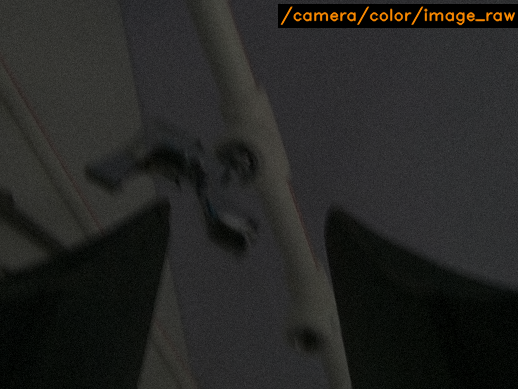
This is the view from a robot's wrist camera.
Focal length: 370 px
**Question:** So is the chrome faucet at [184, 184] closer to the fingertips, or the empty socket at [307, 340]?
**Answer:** It's the chrome faucet.

